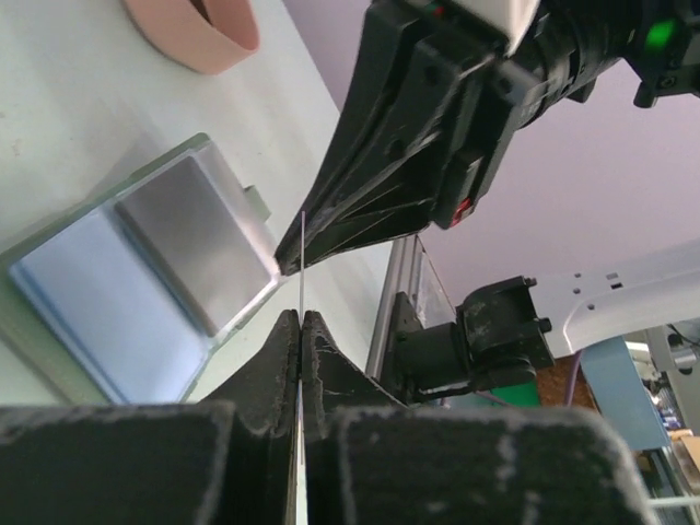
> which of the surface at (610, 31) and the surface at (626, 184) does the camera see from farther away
The surface at (626, 184)
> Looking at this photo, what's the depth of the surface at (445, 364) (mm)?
467 mm
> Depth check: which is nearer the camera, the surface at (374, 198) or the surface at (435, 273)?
The surface at (374, 198)
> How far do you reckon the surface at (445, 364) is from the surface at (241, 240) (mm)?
279 mm
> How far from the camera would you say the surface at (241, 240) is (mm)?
263 mm
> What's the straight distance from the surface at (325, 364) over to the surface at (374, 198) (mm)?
139 mm
